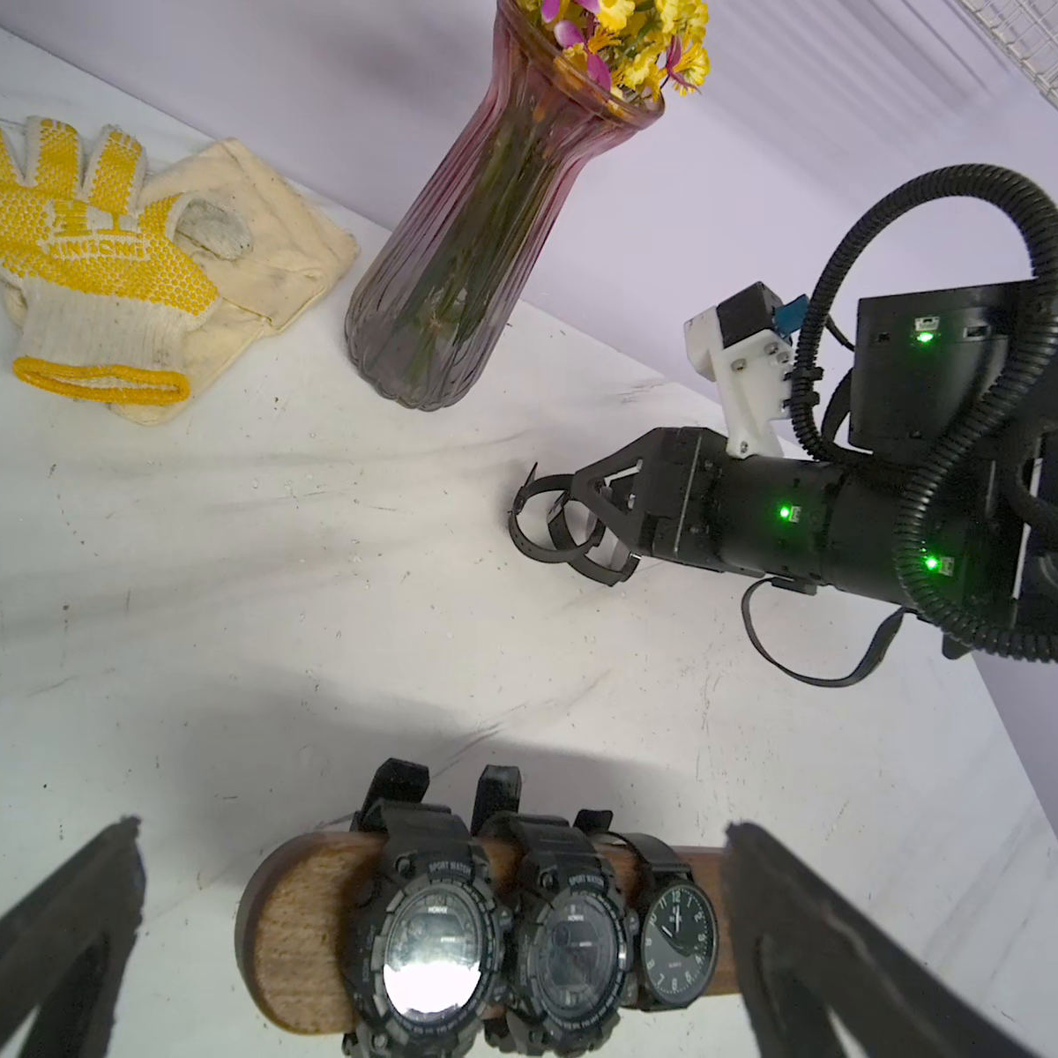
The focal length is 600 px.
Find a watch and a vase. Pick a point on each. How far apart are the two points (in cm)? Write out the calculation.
Watch: at (428, 920), depth ≈ 18.0 cm
Vase: at (433, 302), depth ≈ 36.8 cm
Gap across the image ≈ 24.0 cm
Depth gap = 36.8 − 18.0 = 18.8 cm
Total distance = √(gap across the image² + depth gap²) = √(24.0² + 18.8²) = 30.5 cm
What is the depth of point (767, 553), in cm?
29.1
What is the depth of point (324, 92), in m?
0.46
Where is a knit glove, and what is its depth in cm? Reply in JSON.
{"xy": [110, 295], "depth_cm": 31.7}
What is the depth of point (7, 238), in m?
0.31
